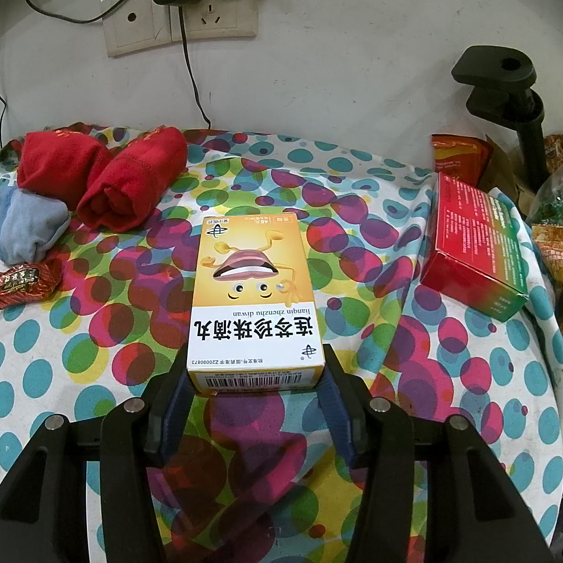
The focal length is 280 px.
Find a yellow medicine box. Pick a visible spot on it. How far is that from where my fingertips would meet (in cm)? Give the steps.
Where the fingertips would meet: at (257, 357), depth ≈ 12.9 cm
Yellow medicine box: at (252, 298), depth ≈ 11.4 cm
Ahead = object depth - fingertip depth = 11.4 - 12.9 = -1.5 cm
Right of the fingertips ≈ -0.2 cm
Down from the fingertips ≈ -2.9 cm
Distance = √(ahead² + right² + down²) = √((-1.5)² + (-0.2)² + (-2.9)²) = 3.3 cm
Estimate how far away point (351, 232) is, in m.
0.18
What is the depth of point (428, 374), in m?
0.12
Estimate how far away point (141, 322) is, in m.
0.14
